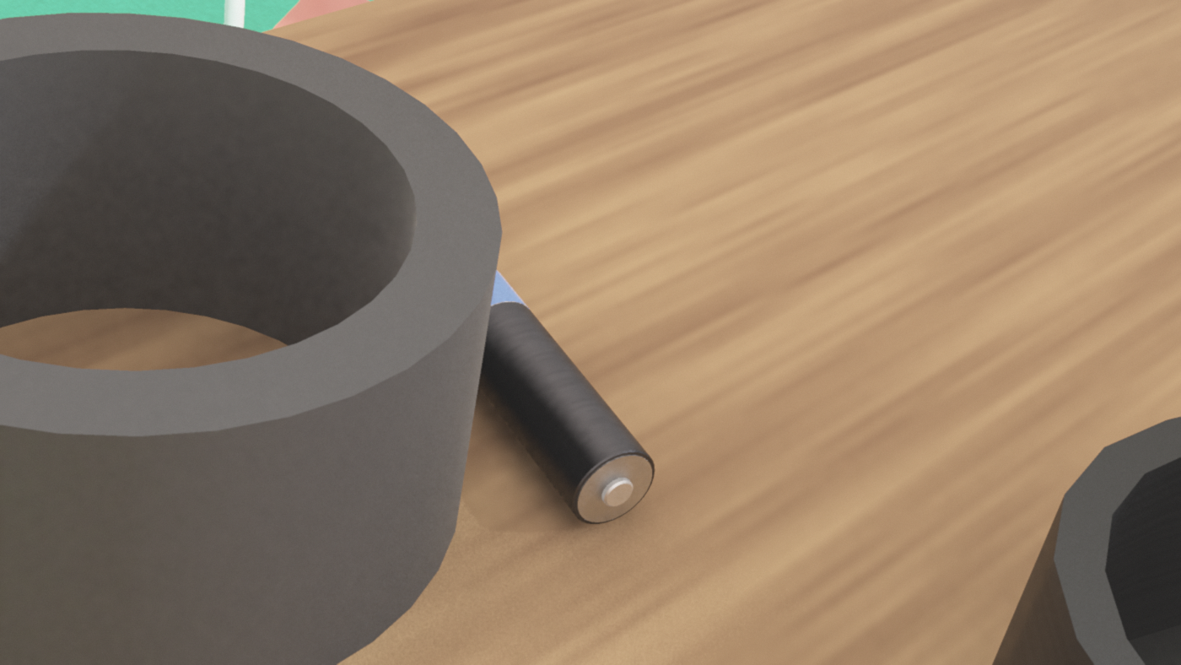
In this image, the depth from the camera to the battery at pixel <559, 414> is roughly 27.2 cm.
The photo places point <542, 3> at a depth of 40.9 cm.
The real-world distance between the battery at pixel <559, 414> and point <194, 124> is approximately 7.2 cm.
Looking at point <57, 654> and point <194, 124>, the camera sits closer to point <57, 654>.
